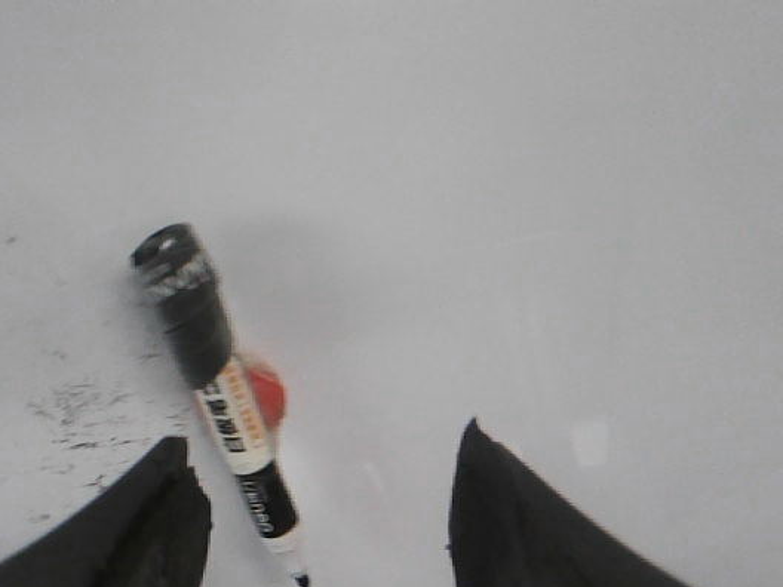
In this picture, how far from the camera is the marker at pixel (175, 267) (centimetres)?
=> 20.1
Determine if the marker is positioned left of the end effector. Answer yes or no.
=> yes
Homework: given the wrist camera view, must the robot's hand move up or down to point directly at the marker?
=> up
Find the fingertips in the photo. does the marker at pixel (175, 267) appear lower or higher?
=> higher
